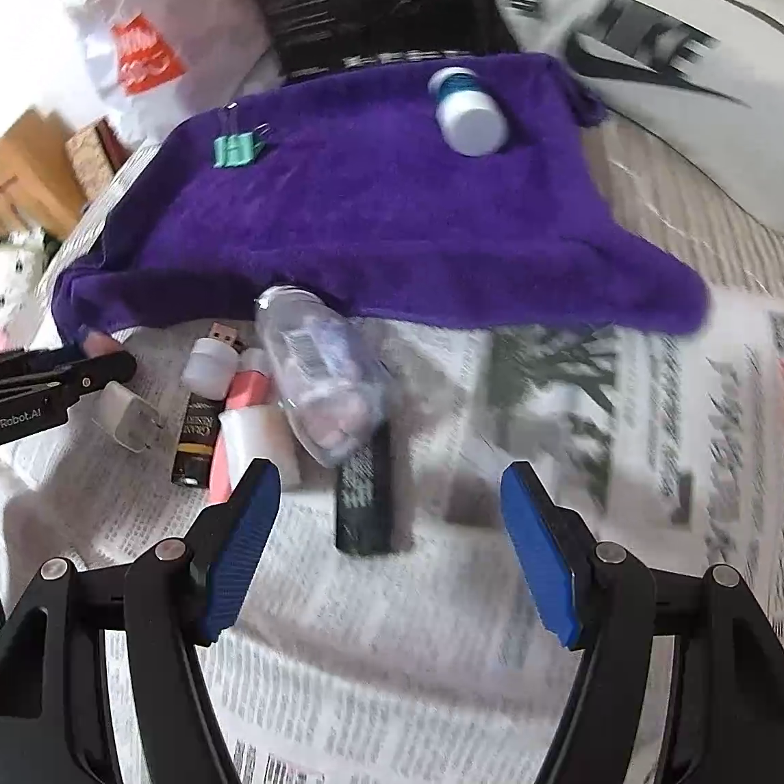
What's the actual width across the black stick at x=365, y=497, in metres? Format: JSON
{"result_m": 0.022}
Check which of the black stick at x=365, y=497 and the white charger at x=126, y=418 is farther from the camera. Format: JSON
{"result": "white charger"}
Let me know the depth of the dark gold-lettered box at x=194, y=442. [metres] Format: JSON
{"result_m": 0.179}
